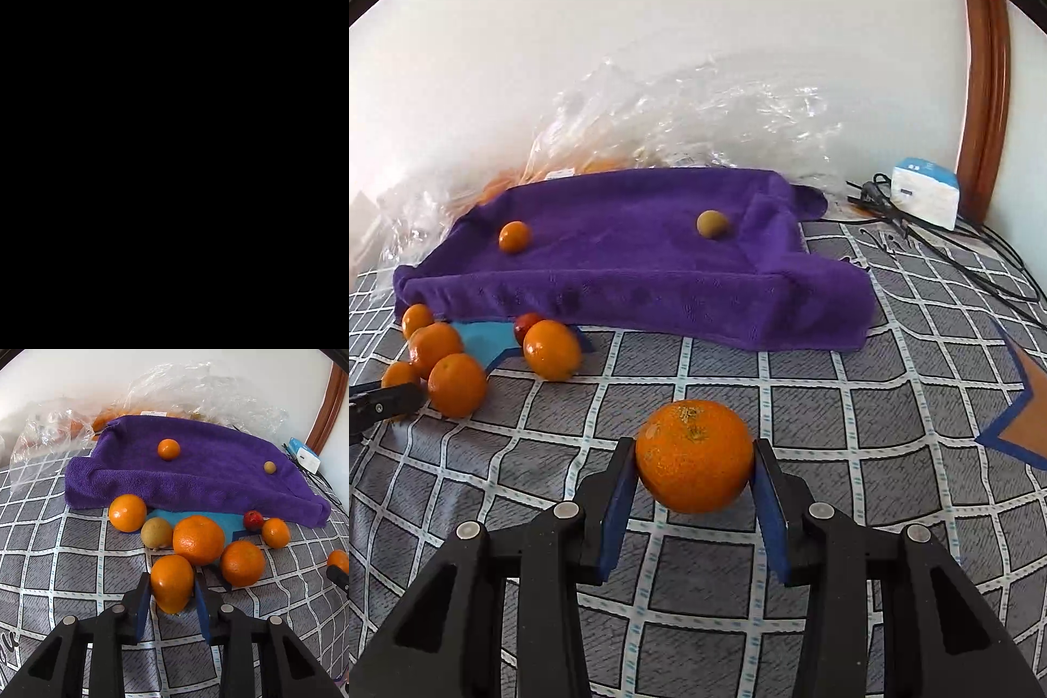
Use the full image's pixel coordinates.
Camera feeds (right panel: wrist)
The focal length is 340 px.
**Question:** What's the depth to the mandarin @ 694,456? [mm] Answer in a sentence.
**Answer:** In this image, the depth of the mandarin @ 694,456 is roughly 98 millimeters.

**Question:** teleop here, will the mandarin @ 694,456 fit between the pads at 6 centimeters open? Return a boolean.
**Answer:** True

